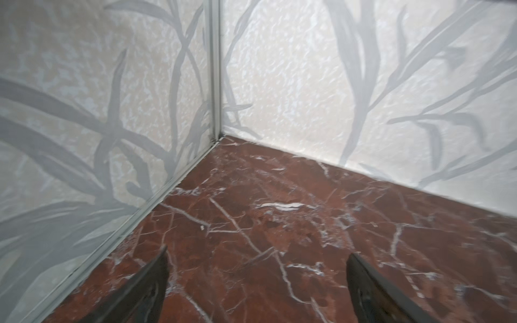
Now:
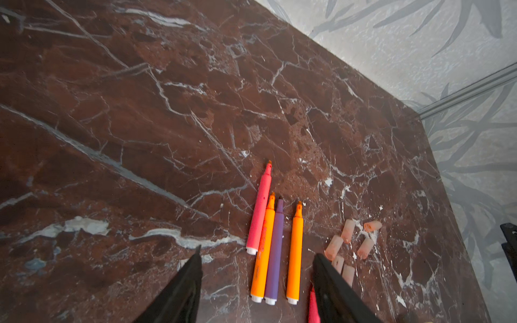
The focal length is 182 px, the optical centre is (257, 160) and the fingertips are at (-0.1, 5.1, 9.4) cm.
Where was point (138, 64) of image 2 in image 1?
[267, 249]
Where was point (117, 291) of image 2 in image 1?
out of view
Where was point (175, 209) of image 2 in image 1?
out of view
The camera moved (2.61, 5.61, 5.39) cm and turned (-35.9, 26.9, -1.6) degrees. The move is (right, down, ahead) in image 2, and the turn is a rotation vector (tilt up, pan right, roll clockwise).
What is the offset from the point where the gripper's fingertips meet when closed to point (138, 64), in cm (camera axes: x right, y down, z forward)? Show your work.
In image 1: (267, 249)
Lens distortion: small, but non-square pixels can throw off triangulation
Depth ≈ 23.5 cm
Right of the camera ≈ -15.5 cm
Down from the camera ≈ -11.6 cm
Offset = (right, down, depth) - fingertips = (-15.5, -11.6, 23.5) - (-0.1, 5.1, 9.4) = (-15.4, -16.7, 14.1) cm
Between the fingers? no
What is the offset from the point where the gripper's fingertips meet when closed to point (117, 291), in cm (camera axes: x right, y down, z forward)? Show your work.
In image 1: out of view, so can't triangulate
Depth ≈ 16.1 cm
Right of the camera ≈ -12.5 cm
Down from the camera ≈ 10.9 cm
Offset = (right, down, depth) - fingertips = (-12.5, 10.9, 16.1) - (-0.1, 5.1, 9.4) = (-12.4, 5.8, 6.7) cm
Between the fingers? no
